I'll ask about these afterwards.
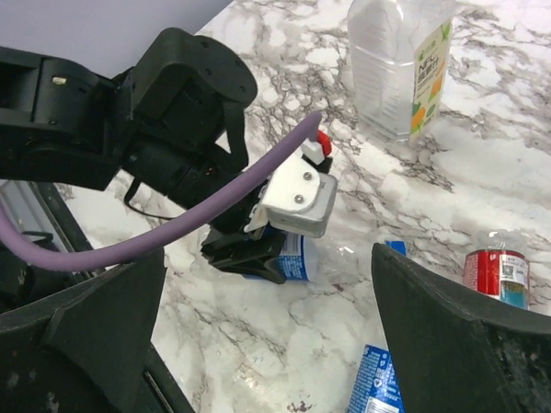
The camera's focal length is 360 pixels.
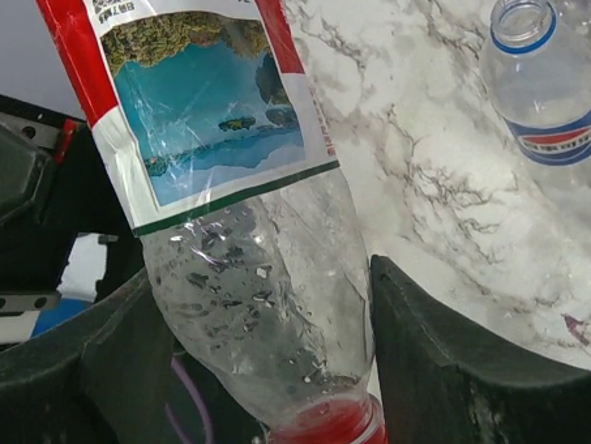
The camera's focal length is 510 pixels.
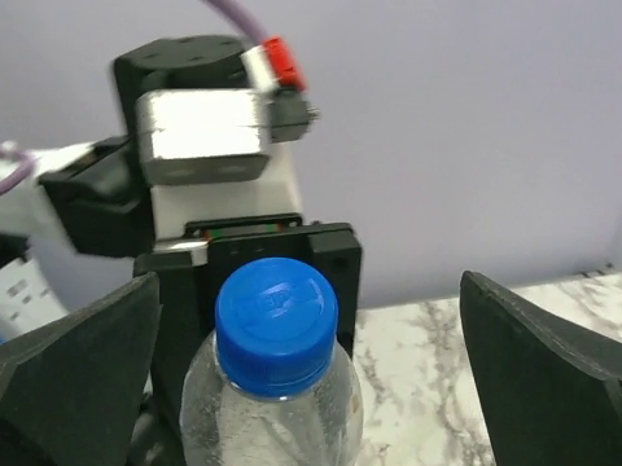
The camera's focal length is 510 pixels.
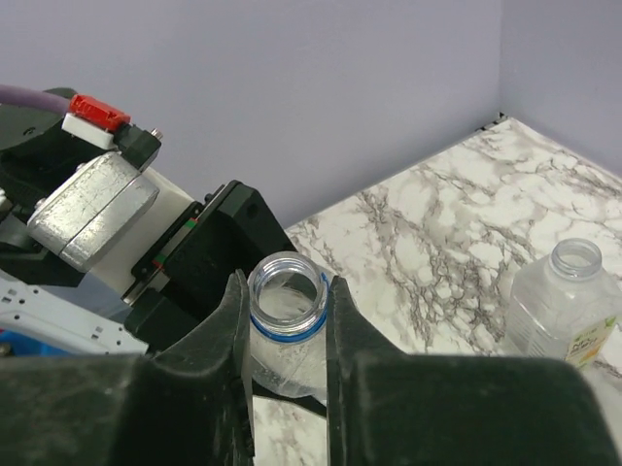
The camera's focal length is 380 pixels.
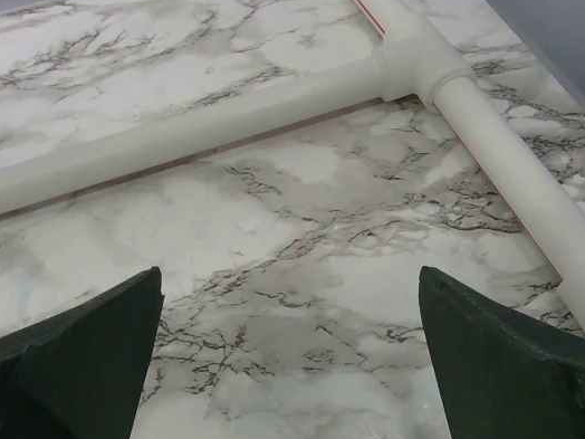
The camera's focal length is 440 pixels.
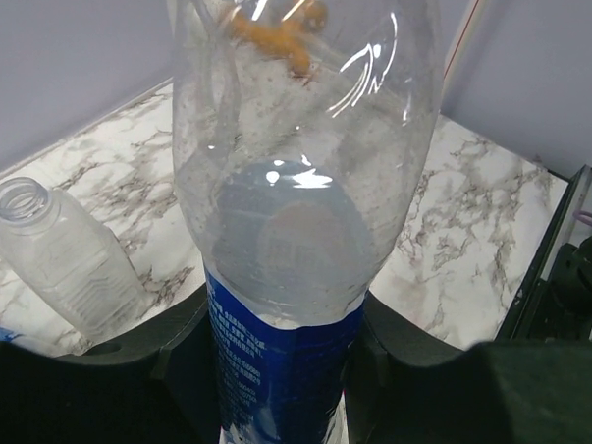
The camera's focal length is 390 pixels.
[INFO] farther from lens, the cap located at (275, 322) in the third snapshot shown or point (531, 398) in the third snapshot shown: The cap located at (275, 322) in the third snapshot shown.
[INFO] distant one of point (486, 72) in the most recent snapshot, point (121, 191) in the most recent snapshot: Point (486, 72) in the most recent snapshot.
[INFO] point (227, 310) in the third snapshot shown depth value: 12 cm.
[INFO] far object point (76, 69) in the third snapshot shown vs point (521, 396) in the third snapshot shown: Point (76, 69) in the third snapshot shown.
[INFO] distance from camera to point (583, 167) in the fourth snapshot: 66 cm.
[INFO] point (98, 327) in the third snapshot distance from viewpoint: 11 cm.
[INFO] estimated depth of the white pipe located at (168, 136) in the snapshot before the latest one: 26 cm.
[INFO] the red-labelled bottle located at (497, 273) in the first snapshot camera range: 30 cm.
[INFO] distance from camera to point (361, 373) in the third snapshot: 74 cm.
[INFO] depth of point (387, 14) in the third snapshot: 63 cm.
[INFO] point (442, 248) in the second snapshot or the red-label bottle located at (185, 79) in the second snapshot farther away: Point (442, 248) in the second snapshot.
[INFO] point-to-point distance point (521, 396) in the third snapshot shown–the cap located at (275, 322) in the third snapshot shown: 5 cm.
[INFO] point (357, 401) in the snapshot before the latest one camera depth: 19 cm.
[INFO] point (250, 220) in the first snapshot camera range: 27 cm.
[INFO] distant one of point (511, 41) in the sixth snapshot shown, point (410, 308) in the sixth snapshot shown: Point (511, 41) in the sixth snapshot shown.
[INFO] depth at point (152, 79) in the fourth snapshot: 57 cm.
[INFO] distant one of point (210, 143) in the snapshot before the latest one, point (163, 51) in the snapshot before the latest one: Point (163, 51) in the snapshot before the latest one.
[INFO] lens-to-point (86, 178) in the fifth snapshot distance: 27 cm.
